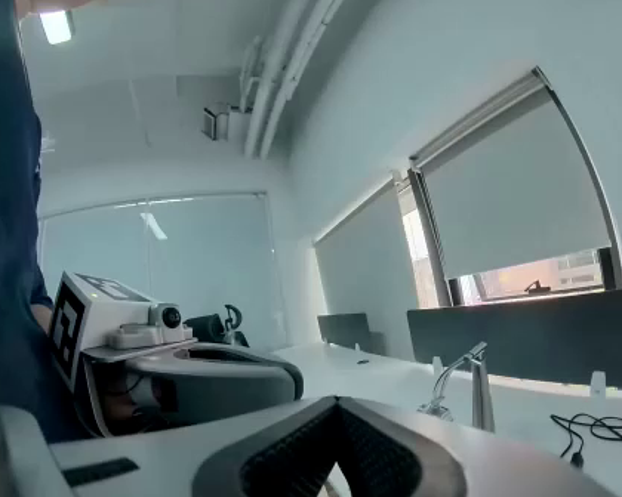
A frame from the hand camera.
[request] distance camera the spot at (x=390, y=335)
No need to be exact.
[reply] About 125cm.
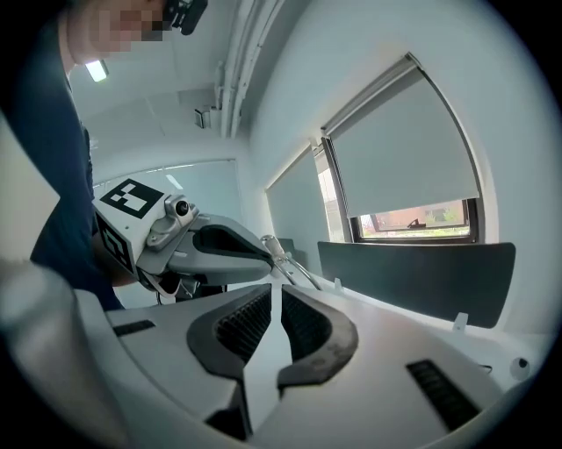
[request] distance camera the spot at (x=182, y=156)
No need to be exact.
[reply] About 166cm.
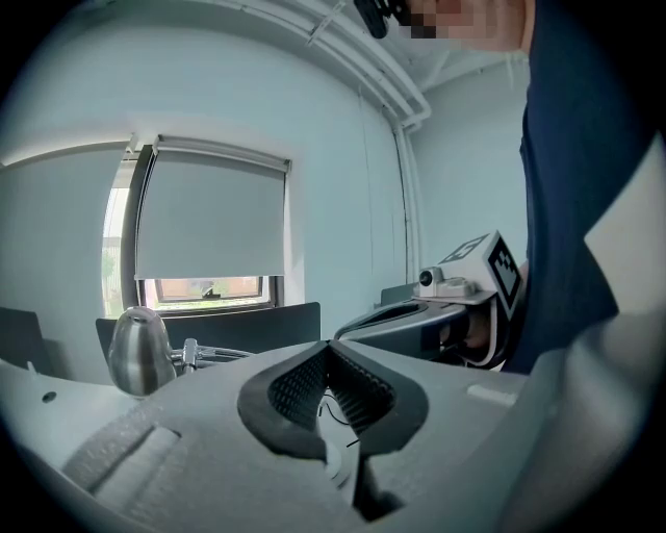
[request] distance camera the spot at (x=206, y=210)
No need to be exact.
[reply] About 59cm.
